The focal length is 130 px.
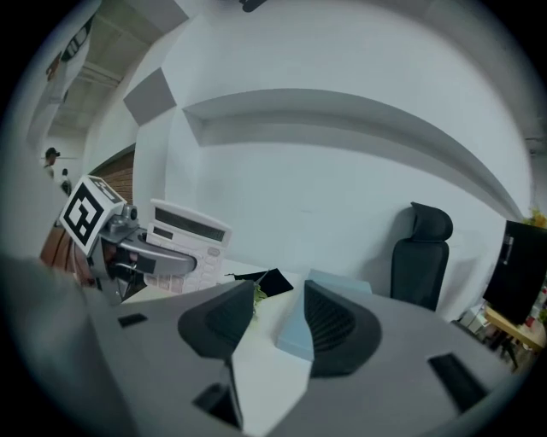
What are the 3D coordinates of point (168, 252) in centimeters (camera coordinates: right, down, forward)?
(-14.4, 4.8, 13.7)

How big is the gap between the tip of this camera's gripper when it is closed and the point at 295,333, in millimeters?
251

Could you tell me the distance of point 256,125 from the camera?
52.9 centimetres

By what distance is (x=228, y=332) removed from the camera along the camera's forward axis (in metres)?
0.066

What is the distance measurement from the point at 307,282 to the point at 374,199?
1.946 ft

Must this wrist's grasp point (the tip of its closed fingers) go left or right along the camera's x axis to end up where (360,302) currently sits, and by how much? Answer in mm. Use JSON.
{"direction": "right", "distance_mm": 53}

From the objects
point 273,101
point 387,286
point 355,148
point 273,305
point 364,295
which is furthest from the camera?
point 387,286

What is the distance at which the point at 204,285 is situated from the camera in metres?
0.171

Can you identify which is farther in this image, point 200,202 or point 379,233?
point 200,202

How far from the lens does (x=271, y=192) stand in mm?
576

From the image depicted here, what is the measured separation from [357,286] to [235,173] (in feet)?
2.324

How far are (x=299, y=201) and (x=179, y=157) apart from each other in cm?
59.6

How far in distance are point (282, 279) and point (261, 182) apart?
0.436 metres

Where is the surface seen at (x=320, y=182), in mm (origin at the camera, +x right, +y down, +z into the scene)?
(186, -148, 535)

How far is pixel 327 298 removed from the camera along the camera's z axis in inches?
2.80

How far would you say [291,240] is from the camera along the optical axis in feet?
1.957

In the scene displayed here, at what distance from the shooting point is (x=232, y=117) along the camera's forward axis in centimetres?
53.5

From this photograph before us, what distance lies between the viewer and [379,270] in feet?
1.802

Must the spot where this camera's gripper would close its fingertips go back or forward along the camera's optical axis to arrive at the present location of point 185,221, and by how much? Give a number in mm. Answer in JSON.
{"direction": "forward", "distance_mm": 36}

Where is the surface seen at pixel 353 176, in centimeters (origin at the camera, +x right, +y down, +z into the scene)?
(33.0, -17.5, 50.6)

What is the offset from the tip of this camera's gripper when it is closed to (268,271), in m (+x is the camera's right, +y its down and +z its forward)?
(-0.035, 0.197, 0.443)

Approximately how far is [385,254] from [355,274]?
186 mm

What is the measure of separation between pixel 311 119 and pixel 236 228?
24.79 inches

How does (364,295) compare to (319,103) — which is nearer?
(364,295)

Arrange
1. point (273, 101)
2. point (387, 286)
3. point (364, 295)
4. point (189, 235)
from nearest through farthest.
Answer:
point (364, 295), point (189, 235), point (273, 101), point (387, 286)

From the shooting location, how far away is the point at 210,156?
0.591 metres

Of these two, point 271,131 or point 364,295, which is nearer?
point 364,295
